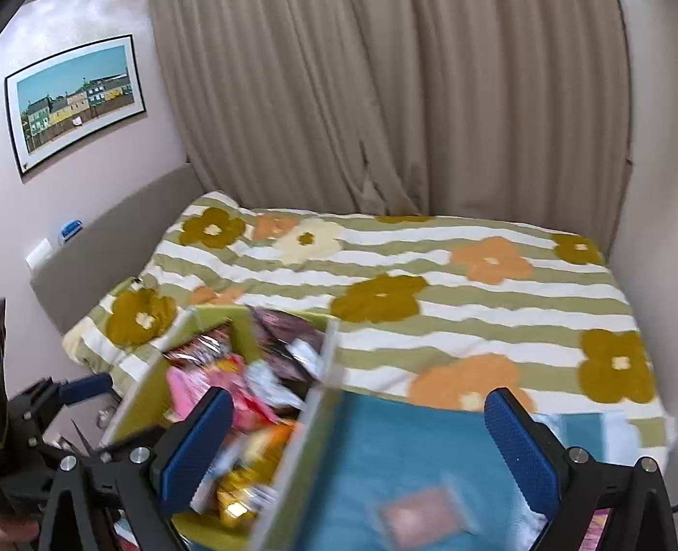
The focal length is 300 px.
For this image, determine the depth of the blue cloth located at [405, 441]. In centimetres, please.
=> 30.9 centimetres
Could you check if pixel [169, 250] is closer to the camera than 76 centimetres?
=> no
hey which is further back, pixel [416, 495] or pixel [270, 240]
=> pixel [270, 240]
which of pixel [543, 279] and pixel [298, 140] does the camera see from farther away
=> pixel [298, 140]
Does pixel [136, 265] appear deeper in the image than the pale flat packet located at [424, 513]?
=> yes
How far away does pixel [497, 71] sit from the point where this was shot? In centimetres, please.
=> 77.5 centimetres
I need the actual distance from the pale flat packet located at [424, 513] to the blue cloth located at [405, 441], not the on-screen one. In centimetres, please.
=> 9.6 centimetres
